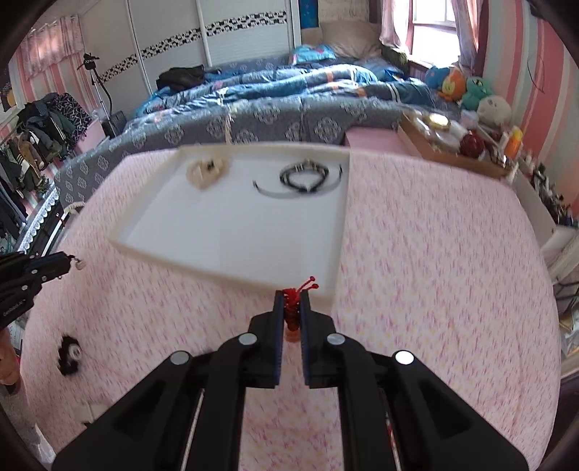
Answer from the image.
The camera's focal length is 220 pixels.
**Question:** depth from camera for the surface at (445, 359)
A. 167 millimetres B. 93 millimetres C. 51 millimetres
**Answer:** A

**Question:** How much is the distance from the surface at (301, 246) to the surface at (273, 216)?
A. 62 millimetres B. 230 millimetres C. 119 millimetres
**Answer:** A

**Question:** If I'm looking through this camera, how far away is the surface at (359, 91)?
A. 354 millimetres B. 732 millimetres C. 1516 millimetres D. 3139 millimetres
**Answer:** B

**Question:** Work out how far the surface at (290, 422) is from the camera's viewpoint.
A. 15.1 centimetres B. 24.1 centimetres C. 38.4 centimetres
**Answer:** A

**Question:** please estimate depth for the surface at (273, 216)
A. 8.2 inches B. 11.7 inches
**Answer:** B

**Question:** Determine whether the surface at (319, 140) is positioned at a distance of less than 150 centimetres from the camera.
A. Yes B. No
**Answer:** A

